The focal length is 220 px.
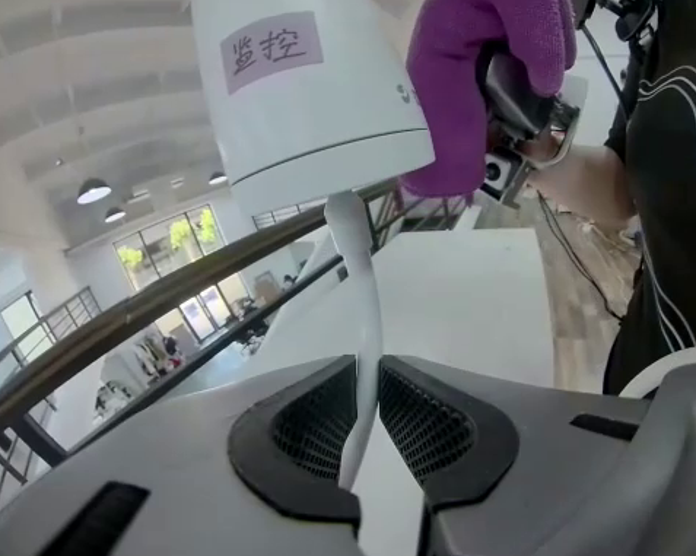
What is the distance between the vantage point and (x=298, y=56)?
54 mm

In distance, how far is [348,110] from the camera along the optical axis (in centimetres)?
5.8

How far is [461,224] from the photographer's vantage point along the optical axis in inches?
107.67

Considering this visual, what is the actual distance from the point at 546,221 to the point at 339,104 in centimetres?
339.3

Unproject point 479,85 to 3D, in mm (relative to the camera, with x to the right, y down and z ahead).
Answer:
(70, -102, 79)

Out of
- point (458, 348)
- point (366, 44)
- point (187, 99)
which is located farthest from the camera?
point (187, 99)

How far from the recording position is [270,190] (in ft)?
0.233

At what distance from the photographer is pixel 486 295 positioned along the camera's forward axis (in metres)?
0.478

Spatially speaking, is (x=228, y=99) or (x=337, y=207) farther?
(x=337, y=207)

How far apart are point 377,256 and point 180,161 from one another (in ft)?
21.063

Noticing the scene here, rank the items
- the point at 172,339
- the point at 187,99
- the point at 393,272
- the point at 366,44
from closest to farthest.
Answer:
1. the point at 366,44
2. the point at 393,272
3. the point at 187,99
4. the point at 172,339

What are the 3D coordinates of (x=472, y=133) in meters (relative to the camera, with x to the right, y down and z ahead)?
(0.068, -0.078, 0.094)

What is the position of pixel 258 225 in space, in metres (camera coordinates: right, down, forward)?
(-3.120, -1.775, 7.281)

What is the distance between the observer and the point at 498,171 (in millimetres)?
163

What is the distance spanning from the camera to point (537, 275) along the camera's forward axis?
448 millimetres

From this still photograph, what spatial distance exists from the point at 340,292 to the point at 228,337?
15.11 inches

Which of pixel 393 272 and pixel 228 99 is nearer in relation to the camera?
pixel 228 99

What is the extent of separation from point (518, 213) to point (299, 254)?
5.407 m

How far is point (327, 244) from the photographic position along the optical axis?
9.205ft

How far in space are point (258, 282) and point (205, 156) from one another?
3.898 metres

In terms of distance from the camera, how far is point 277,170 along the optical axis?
0.216 ft

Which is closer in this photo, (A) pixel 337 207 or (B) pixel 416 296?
(A) pixel 337 207

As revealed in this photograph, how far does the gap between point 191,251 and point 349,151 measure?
765.4cm
